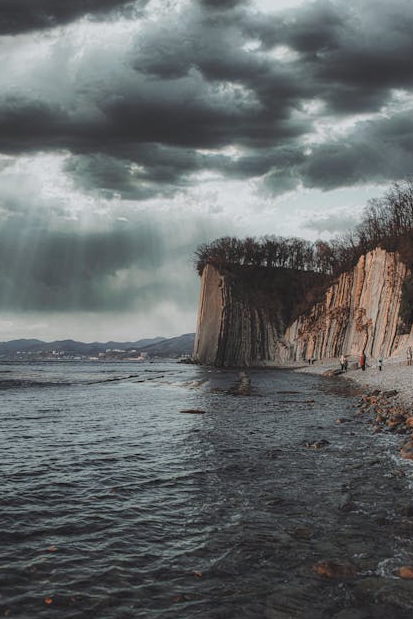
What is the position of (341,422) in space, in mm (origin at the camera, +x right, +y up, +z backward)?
(4858, -4089, -17324)

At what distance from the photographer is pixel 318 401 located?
82.1 ft

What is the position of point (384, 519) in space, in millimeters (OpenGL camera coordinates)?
(2601, -3078, -7004)

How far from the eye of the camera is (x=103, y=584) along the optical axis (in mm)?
5088

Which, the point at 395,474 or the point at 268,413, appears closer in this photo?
the point at 395,474

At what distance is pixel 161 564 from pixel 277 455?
22.0ft

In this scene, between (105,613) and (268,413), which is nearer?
(105,613)

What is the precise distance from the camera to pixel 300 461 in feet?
36.4

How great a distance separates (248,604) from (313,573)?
1027 millimetres

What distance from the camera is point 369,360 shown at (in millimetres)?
55647

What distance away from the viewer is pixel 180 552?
5.93m

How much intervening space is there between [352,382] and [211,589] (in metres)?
36.0

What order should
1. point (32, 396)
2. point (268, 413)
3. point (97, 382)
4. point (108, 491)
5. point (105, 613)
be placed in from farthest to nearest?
point (97, 382)
point (32, 396)
point (268, 413)
point (108, 491)
point (105, 613)

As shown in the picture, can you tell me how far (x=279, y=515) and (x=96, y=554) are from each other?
2870mm

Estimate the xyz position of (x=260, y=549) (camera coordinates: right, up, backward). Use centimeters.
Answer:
(68, -304, -601)

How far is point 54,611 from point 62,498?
3894 mm

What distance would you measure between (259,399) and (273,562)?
2163 cm

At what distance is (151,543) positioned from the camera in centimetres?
622

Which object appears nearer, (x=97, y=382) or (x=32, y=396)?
(x=32, y=396)

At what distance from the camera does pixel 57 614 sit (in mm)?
4474

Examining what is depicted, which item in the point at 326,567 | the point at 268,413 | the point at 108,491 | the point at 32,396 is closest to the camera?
the point at 326,567

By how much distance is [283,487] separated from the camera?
29.1 feet

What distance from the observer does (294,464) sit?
1080cm
